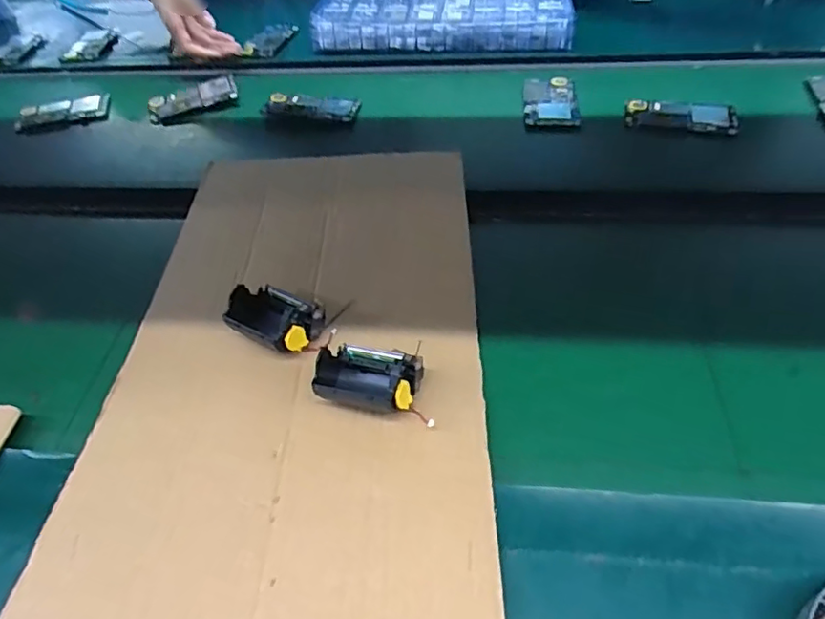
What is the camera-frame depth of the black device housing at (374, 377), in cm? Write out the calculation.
Edges: (314, 368), (417, 387)
True size across the line of sight ~ 7.9 cm
Apparent size = sqrt((417 - 314)**2 + (387 - 368)**2) = 105 px
Focal length ~ 580 px
Depth = focal length * true size / apparent size = 580 * 7.9 / 105 = 43.6 cm
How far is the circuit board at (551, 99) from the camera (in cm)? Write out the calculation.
Edges: (522, 102), (577, 102)
True size across the line of sight ~ 7.1 cm
Apparent size = 577 - 522 = 55 px
Depth = focal length * true size / apparent size = 580 * 7.1 / 55 = 74.9 cm
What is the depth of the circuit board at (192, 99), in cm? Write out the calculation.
Edges: (148, 113), (237, 87)
True size across the line of sight ~ 12.6 cm
Apparent size = sqrt((237 - 148)**2 + (113 - 87)**2) = 93 px
Depth = focal length * true size / apparent size = 580 * 12.6 / 93 = 78.6 cm
